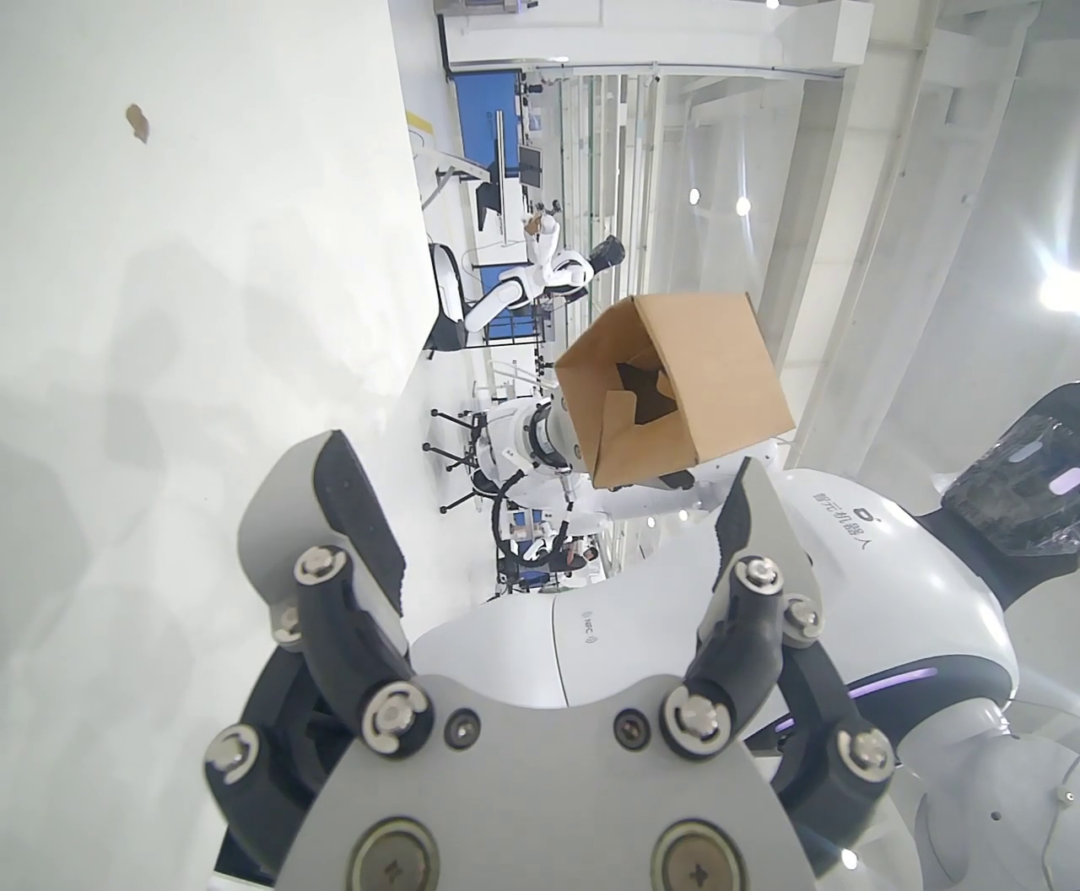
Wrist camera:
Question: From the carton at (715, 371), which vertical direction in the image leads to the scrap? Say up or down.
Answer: up

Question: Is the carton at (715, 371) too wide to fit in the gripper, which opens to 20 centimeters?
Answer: no

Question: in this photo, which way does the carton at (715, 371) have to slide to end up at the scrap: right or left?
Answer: left

